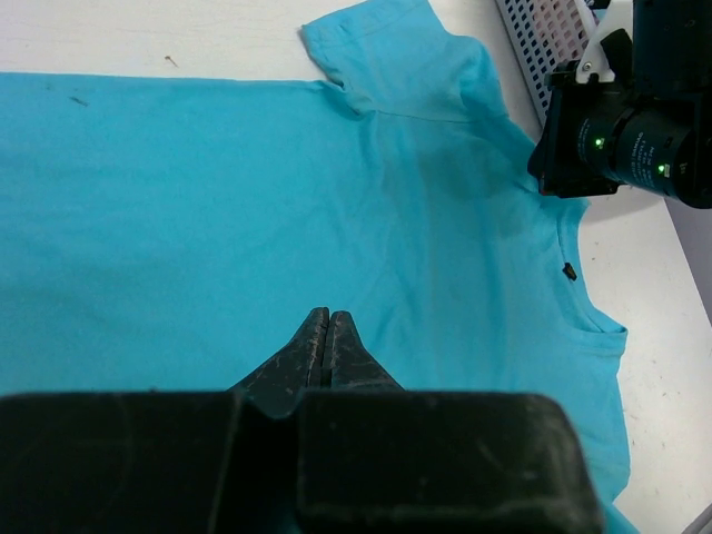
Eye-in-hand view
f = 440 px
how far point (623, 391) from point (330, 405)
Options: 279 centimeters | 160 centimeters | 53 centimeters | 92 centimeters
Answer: 53 centimeters
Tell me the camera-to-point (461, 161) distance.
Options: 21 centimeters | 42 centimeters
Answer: 42 centimeters
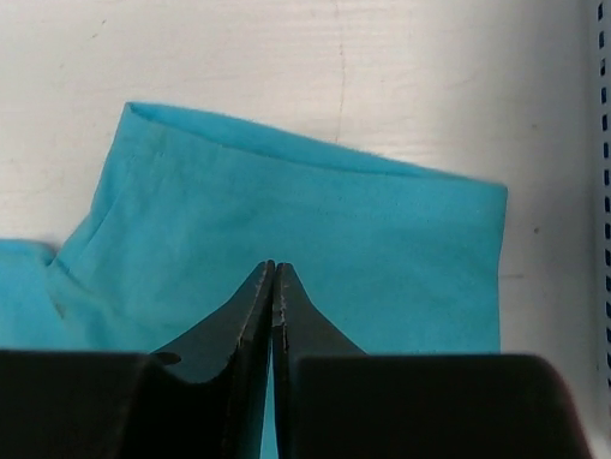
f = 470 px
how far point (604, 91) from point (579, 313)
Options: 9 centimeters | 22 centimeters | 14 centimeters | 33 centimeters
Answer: 9 centimeters
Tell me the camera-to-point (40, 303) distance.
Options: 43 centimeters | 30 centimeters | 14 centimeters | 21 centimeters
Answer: 21 centimeters
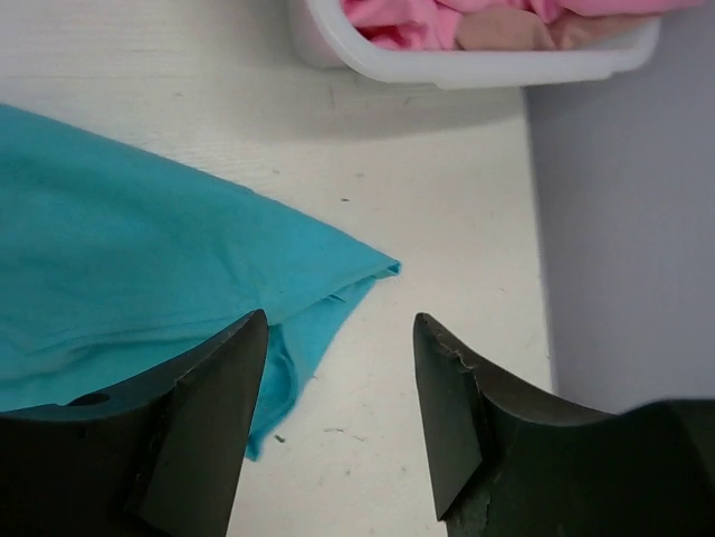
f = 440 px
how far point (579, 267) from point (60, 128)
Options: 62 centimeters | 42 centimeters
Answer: 42 centimeters
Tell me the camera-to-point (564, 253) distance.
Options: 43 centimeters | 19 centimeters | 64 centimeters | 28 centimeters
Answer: 43 centimeters
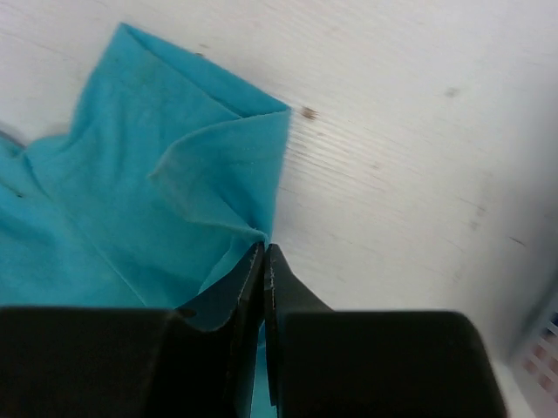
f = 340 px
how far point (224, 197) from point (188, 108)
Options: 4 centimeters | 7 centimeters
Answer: 4 centimeters
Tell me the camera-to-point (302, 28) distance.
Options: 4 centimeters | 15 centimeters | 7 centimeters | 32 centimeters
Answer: 15 centimeters
